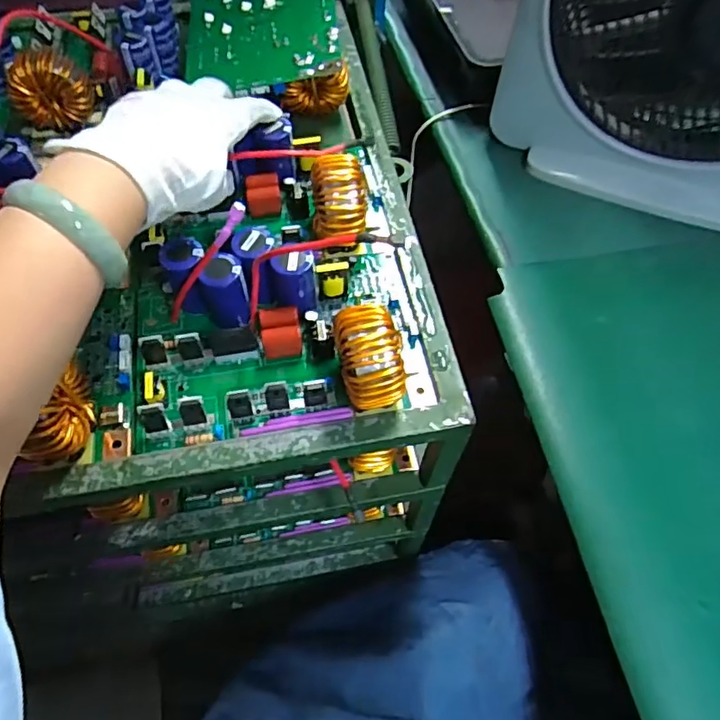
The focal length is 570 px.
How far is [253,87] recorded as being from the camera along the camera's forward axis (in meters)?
0.481

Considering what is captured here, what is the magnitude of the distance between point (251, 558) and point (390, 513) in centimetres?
14.6

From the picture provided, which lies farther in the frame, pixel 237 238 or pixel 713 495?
pixel 713 495

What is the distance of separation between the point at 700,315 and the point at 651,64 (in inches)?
9.49

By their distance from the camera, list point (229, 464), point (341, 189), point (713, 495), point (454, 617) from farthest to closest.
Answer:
point (454, 617), point (713, 495), point (341, 189), point (229, 464)

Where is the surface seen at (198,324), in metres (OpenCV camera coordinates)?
(-0.119, -0.026, 0.419)

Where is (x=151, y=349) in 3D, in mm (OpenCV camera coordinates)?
(-141, -7, 384)

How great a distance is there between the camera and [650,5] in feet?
1.648

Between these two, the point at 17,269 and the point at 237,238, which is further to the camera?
the point at 237,238

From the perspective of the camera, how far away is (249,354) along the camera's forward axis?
40.0 centimetres

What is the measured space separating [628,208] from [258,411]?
1.660 feet

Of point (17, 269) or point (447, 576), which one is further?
point (447, 576)

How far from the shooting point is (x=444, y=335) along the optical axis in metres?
0.407

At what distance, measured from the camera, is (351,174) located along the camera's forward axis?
417 millimetres

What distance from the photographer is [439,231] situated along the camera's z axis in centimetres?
73.9

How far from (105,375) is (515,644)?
444 mm

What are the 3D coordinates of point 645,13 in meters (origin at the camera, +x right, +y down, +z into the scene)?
(0.256, -0.310, 0.508)

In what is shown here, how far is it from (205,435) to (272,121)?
25.3cm

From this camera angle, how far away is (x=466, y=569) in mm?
608

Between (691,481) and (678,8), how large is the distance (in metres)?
0.405

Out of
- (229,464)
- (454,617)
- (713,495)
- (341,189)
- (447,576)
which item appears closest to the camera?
(229,464)

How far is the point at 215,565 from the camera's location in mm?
552

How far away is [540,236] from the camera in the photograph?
61.5cm
